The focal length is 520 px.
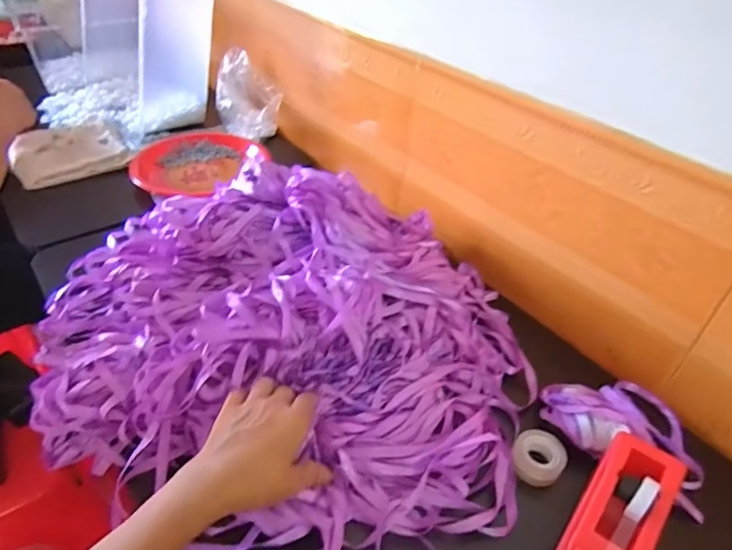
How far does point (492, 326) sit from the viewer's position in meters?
0.644

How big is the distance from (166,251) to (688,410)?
620mm

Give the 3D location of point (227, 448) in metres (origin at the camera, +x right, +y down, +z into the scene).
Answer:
(-0.106, 0.133, 0.396)

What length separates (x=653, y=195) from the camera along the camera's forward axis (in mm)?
519

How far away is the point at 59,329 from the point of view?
603mm

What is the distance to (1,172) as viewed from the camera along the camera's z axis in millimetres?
891

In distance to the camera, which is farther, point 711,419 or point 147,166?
point 147,166

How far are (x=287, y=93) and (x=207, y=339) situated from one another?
0.663 m

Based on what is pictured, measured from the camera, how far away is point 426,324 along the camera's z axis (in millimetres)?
564

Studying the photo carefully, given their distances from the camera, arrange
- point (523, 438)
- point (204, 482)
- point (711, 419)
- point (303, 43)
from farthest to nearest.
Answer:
point (303, 43) → point (711, 419) → point (523, 438) → point (204, 482)

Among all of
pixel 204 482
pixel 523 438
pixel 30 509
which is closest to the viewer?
pixel 204 482

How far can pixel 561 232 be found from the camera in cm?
63.2

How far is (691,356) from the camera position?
0.558 metres

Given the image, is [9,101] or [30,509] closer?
[30,509]

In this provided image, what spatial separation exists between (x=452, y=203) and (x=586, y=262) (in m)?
0.217

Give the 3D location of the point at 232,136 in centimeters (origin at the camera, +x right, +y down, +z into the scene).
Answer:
(-26.6, -27.7, 103.2)

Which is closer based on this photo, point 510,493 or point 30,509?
point 510,493

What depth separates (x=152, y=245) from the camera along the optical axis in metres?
0.594

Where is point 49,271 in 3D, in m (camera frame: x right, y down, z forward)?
(-0.465, -0.005, 0.760)

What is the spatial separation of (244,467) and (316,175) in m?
0.346

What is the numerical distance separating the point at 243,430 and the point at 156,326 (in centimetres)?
20.1

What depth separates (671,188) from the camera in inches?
19.85

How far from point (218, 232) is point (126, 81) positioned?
83.6cm
